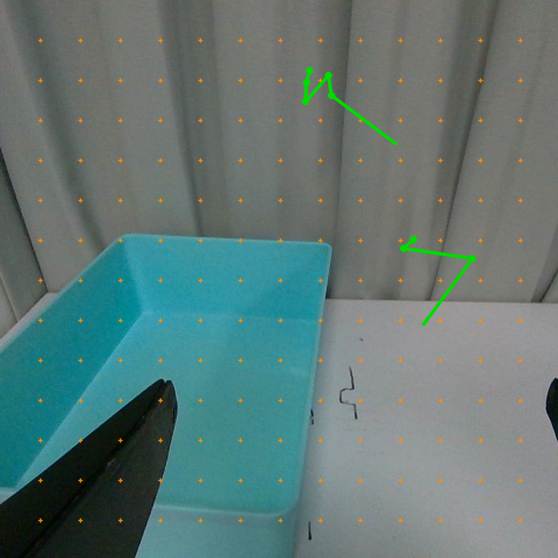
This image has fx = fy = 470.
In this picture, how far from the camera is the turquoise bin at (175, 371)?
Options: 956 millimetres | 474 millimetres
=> 474 millimetres
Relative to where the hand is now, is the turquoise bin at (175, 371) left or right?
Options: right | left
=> left
